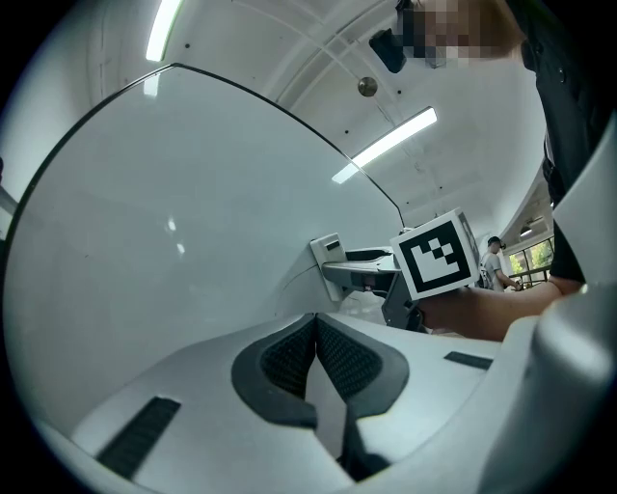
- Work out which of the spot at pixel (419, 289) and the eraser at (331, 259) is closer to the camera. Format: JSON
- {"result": "spot at pixel (419, 289)"}
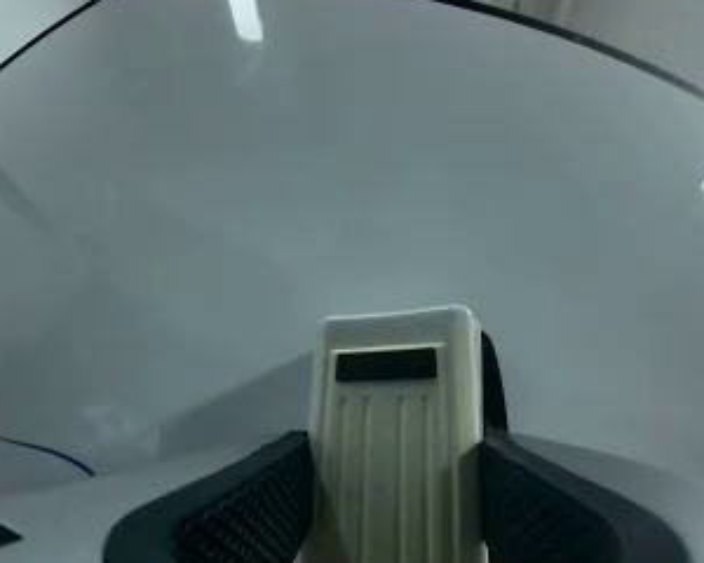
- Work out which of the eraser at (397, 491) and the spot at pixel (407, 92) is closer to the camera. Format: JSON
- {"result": "eraser at (397, 491)"}
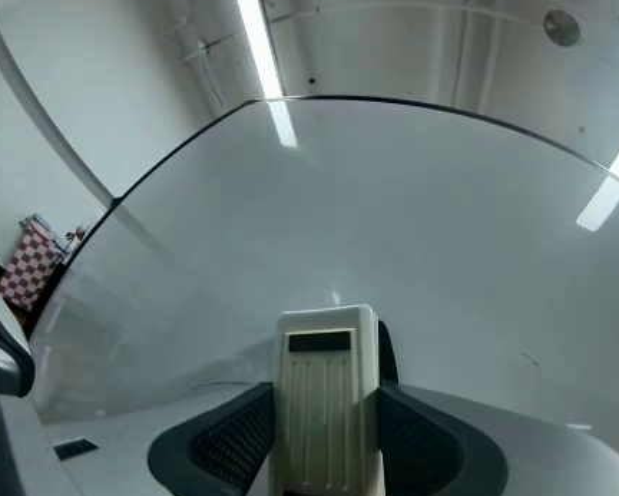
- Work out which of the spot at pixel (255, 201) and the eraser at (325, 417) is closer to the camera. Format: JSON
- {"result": "eraser at (325, 417)"}
